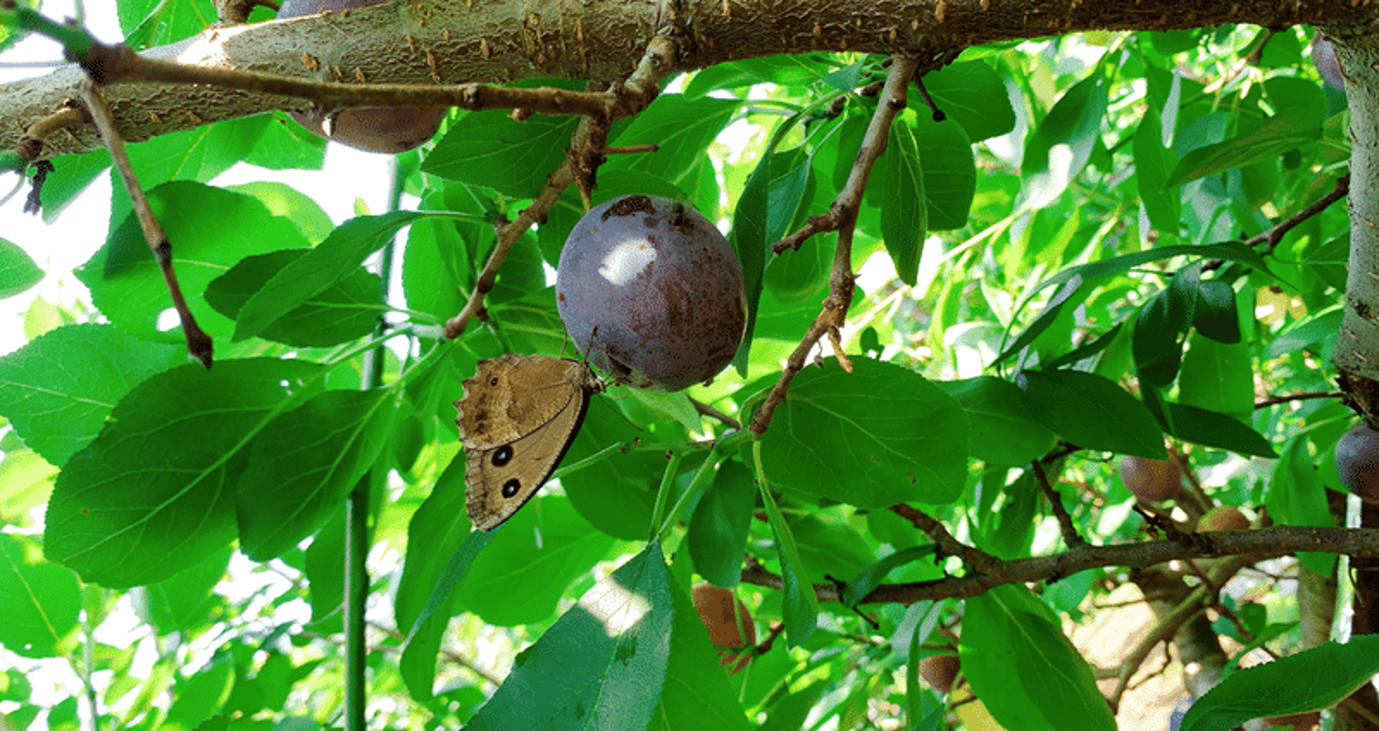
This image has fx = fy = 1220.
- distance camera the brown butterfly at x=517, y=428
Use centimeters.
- 28.6 cm
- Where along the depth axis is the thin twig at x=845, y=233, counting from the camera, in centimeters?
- 29.7 cm
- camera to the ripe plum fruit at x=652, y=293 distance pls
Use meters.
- 0.292 m
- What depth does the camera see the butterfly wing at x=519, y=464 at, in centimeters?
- 28.0 cm
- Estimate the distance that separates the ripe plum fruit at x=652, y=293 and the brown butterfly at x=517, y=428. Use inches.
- 1.8 in
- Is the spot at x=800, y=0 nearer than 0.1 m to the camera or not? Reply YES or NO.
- NO
